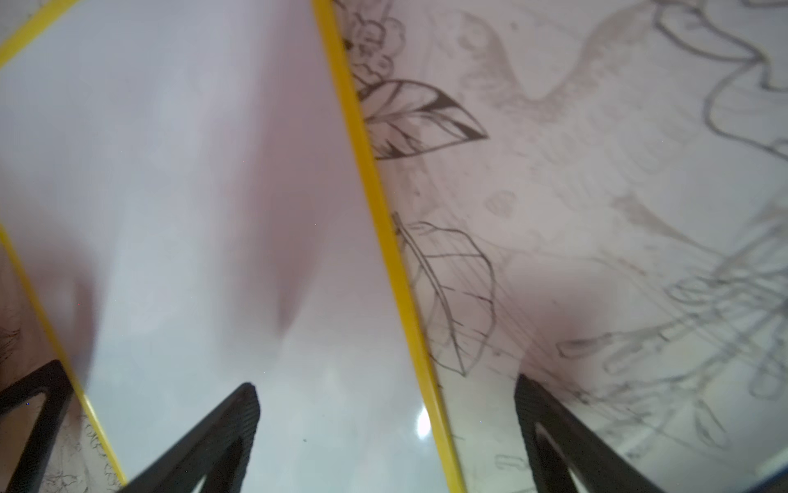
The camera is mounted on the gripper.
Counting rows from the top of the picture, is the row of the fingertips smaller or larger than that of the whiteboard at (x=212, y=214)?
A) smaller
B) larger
B
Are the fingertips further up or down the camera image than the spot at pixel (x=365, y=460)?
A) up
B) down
A
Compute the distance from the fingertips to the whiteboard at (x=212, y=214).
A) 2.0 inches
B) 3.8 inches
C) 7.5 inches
B
